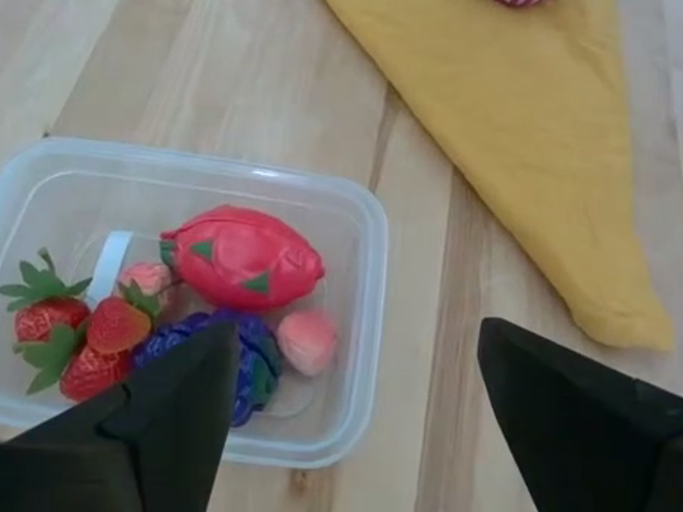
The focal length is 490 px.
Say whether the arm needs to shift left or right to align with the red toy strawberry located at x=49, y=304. left
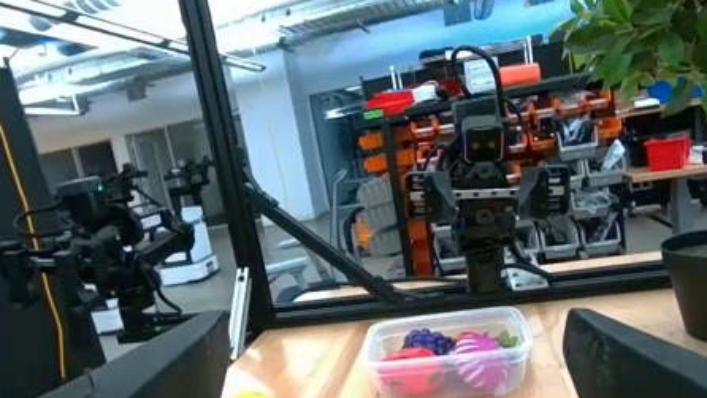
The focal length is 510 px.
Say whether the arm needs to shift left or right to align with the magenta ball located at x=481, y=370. right
